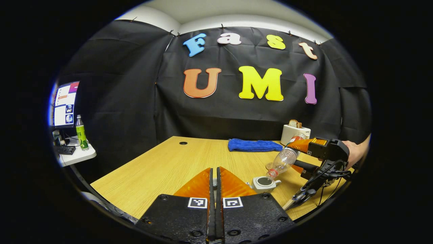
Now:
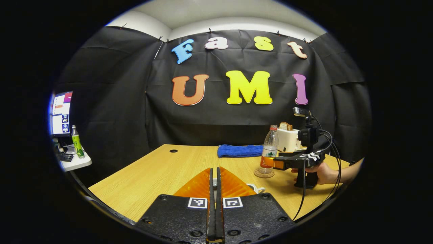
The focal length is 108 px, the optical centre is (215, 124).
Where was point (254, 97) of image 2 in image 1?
[266, 93]
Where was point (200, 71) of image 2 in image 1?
[212, 65]
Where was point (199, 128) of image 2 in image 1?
[210, 122]
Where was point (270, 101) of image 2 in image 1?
[281, 98]
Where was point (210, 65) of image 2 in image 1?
[223, 59]
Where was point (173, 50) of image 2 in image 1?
[184, 43]
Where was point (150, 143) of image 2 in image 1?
[158, 135]
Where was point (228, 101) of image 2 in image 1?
[240, 95]
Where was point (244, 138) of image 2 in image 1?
[254, 133]
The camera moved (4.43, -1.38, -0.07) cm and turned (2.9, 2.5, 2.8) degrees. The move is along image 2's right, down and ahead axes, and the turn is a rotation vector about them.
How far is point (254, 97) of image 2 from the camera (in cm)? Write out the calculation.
Match in image 1: (266, 93)
Lens distortion: too large to triangulate
Depth ≈ 72.3 cm
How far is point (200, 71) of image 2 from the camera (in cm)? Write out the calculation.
Match in image 1: (212, 65)
Lens distortion: too large to triangulate
Depth ≈ 78.1 cm
